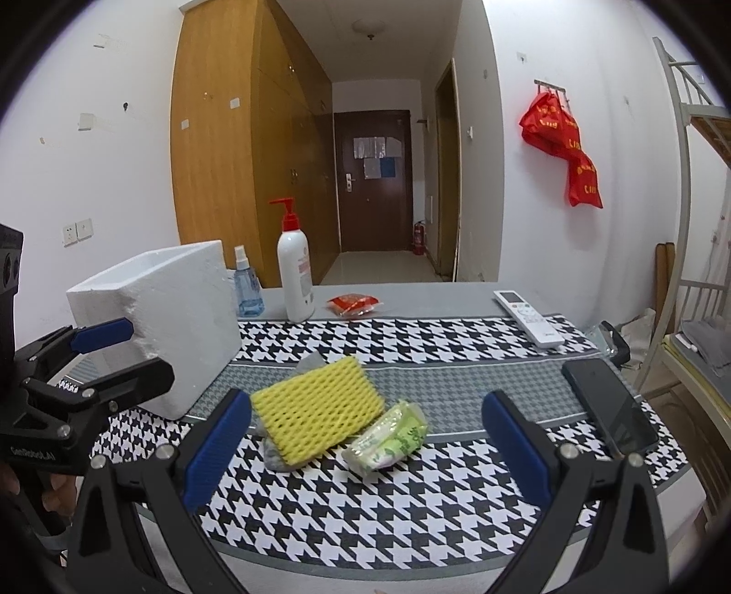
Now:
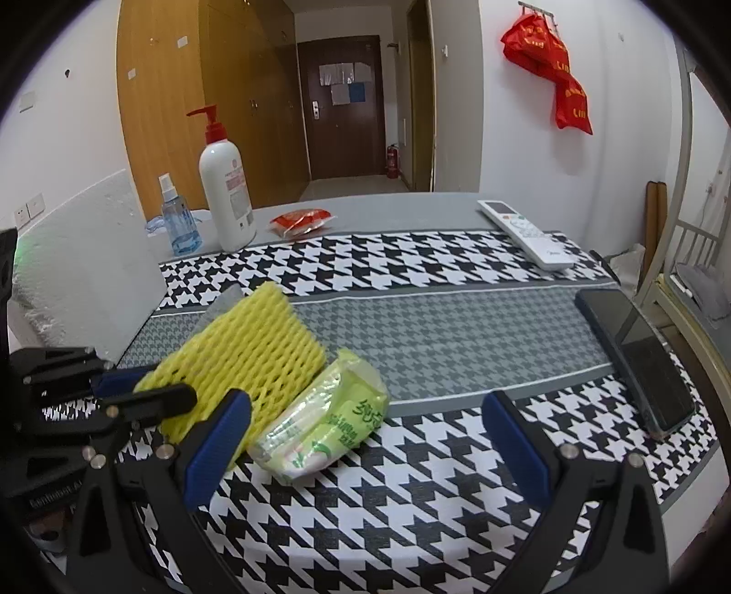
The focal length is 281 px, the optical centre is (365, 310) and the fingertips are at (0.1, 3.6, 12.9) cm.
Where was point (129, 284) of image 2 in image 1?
[216, 336]
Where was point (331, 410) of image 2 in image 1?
[395, 431]
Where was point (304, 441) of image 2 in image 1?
[379, 447]
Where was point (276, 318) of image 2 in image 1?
[353, 378]
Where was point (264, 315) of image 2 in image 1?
[346, 375]
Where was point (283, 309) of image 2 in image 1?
[357, 371]
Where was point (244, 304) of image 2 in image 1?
[331, 366]
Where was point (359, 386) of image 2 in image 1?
[412, 418]
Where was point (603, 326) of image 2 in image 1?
[581, 387]
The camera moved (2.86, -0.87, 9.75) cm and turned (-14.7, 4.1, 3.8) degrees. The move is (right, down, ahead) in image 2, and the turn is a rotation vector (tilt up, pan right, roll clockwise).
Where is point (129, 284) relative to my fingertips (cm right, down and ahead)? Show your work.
Same point in image 1: (216, 336)
Lens distortion: too large to triangulate
Depth by eye ≈ 20.8 cm
Right of the camera ≈ -24.1 cm
Down from the camera ≈ -2.7 cm
From the fingertips = (right, down, depth) - fingertips = (-24.1, -2.7, 20.8) - (0.1, 3.6, 12.9) = (-24.2, -6.3, 7.9) cm
Between the fingers? no
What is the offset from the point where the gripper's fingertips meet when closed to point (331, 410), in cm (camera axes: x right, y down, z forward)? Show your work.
Same point in image 1: (395, 431)
Lens distortion: too large to triangulate
Depth by eye ≈ 12.5 cm
Right of the camera ≈ -1.6 cm
Down from the camera ≈ 4.6 cm
From the fingertips = (right, down, depth) - fingertips = (-1.6, 4.6, 12.5) - (0.1, 3.6, 12.9) = (-1.7, 1.0, -0.4) cm
Between the fingers? yes
